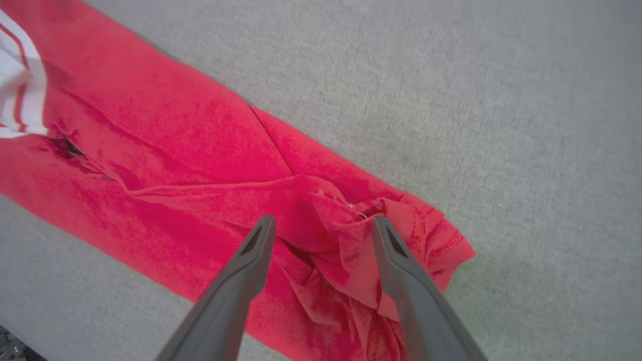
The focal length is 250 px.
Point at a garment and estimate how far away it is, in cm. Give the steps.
Position in the image: (152, 164)
Opposite edges: (149, 277), (249, 105)
Apparent size = √((249 − 149)² + (277 − 105)²) = 199 px
Actual size ≈ 12.7 cm
Depth = focal length × actual size / apparent size = 250 × 12.7 / 199 = 16.0 cm
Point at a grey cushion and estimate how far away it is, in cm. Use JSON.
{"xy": [473, 96], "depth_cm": 16.8}
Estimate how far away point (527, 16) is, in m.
0.187
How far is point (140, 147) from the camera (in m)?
0.160
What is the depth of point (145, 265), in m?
0.155
